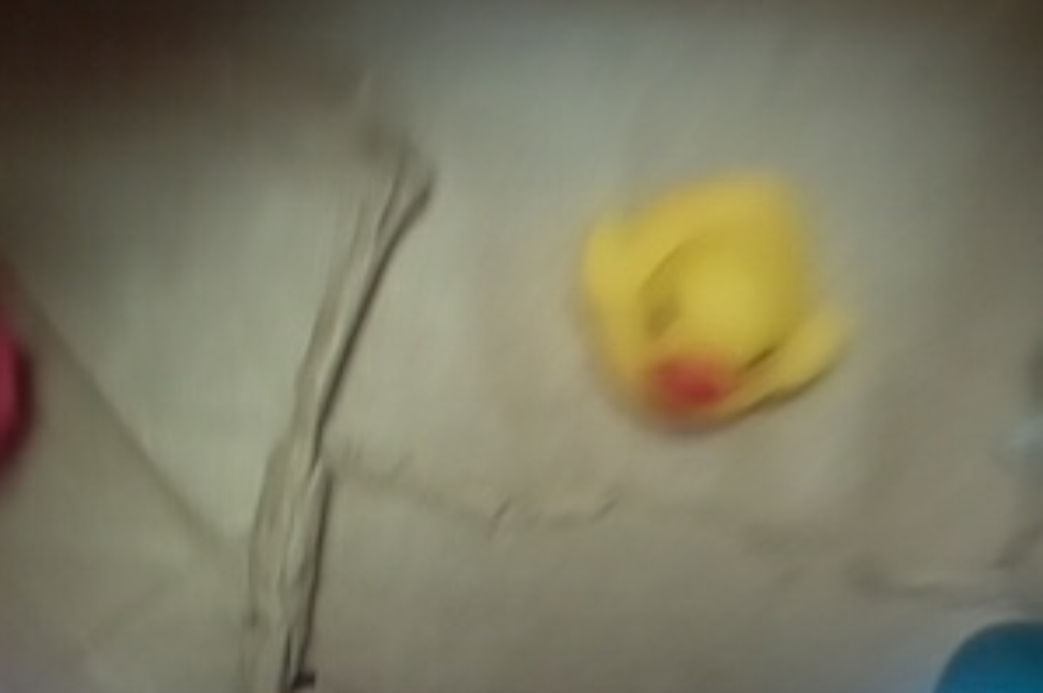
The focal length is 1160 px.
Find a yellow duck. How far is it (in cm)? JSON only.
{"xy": [708, 302], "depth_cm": 14.6}
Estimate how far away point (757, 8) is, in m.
0.165
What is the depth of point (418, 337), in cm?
16.5
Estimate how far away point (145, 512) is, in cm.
16.1
